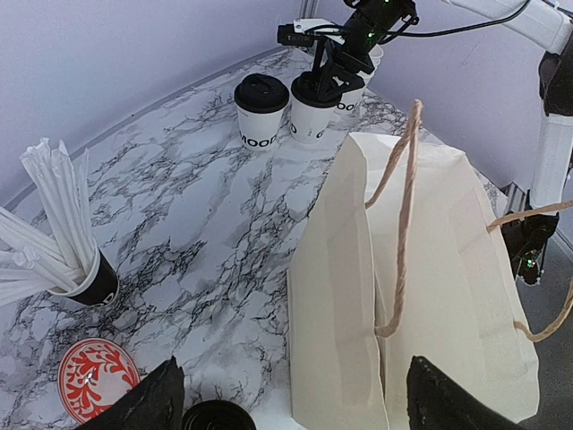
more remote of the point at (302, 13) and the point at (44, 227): point at (302, 13)
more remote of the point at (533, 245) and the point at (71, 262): point at (533, 245)
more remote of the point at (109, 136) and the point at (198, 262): point at (109, 136)
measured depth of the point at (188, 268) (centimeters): 41.3
